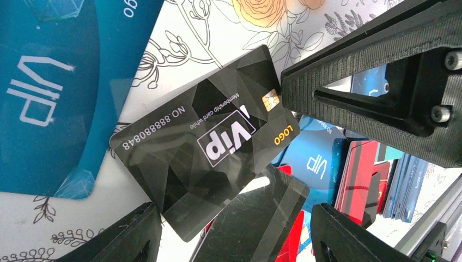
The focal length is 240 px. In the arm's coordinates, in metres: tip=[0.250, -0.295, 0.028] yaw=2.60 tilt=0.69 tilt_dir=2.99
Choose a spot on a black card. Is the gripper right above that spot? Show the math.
Black card: pixel (194, 150)
Going straight down, the gripper lands at: (217, 202)
Gap right in the image ≈ -0.008 m
Gap up in the image ≈ 0.025 m
Image right, in the arm's axes = (cos(yaw), sin(yaw)) = (cos(2.60), sin(2.60)) = (-0.857, 0.516)
Image up, in the arm's axes = (-sin(yaw), cos(yaw)) = (-0.516, -0.857)
Move = gap right × image right + gap up × image up = -0.008 × (-0.857, 0.516) + 0.025 × (-0.516, -0.857) = (-0.006, -0.026) m
New position = tip + move = (0.250, -0.295) + (-0.006, -0.026) = (0.244, -0.321) m
Distance to move = √((-0.006)² + (-0.026)²) = 0.027 m
Lined up (within 0.02 m)? 0.027 ≥ 0.02, so no
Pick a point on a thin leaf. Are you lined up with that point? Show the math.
Thin leaf: pixel (259, 39)
Going straight down, the gripper lands at: (217, 202)
Gap right in the image ≈ 0.031 m
Gap up in the image ≈ 0.074 m
Image right, in the arm's axes = (cos(yaw), sin(yaw)) = (cos(2.60), sin(2.60)) = (-0.857, 0.516)
Image up, in the arm's axes = (-sin(yaw), cos(yaw)) = (-0.516, -0.857)
Move = gap right × image right + gap up × image up = 0.031 × (-0.857, 0.516) + 0.074 × (-0.516, -0.857) = (-0.065, -0.047) m
New position = tip + move = (0.250, -0.295) + (-0.065, -0.047) = (0.185, -0.342) m
Distance to move = √((-0.065)² + (-0.047)²) = 0.080 m
Lined up (within 0.02 m)? 0.080 ≥ 0.02, so no
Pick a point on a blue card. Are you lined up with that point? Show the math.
Blue card: pixel (74, 41)
Going straight down, the gripper lands at: (217, 202)
Gap right in the image ≈ -0.046 m
Gap up in the image ≈ 0.067 m
Image right, in the arm's axes = (cos(yaw), sin(yaw)) = (cos(2.60), sin(2.60)) = (-0.857, 0.516)
Image up, in the arm's axes = (-sin(yaw), cos(yaw)) = (-0.516, -0.857)
Move = gap right × image right + gap up × image up = -0.046 × (-0.857, 0.516) + 0.067 × (-0.516, -0.857) = (0.005, -0.081) m
New position = tip + move = (0.250, -0.295) + (0.005, -0.081) = (0.255, -0.376) m
Distance to move = √(0.005² + (-0.081)²) = 0.081 m
Lined up (within 0.02 m)? 0.081 ≥ 0.02, so no
